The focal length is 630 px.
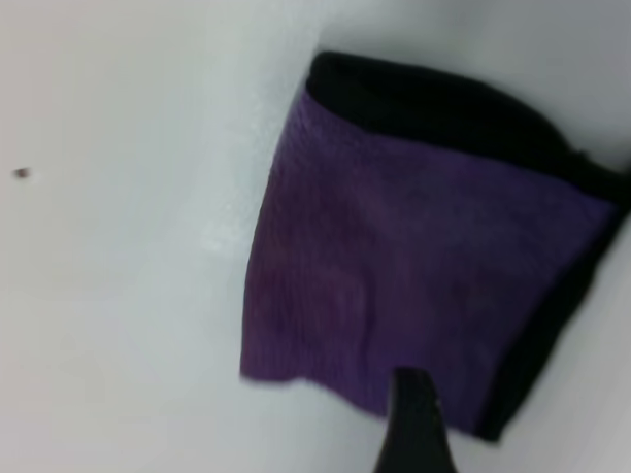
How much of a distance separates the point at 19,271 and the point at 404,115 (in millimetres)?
145

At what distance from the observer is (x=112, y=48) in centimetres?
18.3

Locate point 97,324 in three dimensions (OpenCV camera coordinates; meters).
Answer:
(-0.082, 0.033, 0.236)

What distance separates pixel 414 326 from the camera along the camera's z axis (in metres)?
0.226

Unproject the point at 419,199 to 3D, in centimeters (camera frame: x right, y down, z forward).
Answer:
(3.3, -1.2, 20.2)

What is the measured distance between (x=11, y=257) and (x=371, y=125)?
0.133m

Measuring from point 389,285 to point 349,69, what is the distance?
7.5 cm

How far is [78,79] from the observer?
7.39 inches

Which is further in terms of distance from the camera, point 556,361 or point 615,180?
point 556,361

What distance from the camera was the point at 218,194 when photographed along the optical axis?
209mm

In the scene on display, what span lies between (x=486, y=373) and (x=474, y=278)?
0.043m

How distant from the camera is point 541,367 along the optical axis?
239 mm

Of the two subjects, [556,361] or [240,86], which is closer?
[240,86]

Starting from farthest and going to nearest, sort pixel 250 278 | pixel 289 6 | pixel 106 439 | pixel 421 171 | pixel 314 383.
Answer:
1. pixel 106 439
2. pixel 314 383
3. pixel 250 278
4. pixel 421 171
5. pixel 289 6

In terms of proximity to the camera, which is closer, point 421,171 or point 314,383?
point 421,171

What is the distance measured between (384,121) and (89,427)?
6.97 inches

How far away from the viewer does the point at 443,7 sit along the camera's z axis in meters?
0.178

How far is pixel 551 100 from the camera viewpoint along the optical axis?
192mm

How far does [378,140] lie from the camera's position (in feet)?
0.633

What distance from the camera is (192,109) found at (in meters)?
0.193

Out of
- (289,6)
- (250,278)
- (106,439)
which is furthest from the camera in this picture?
(106,439)

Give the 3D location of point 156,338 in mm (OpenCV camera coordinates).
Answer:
(-61, 39, 240)

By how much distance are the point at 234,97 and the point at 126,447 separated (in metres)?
0.163
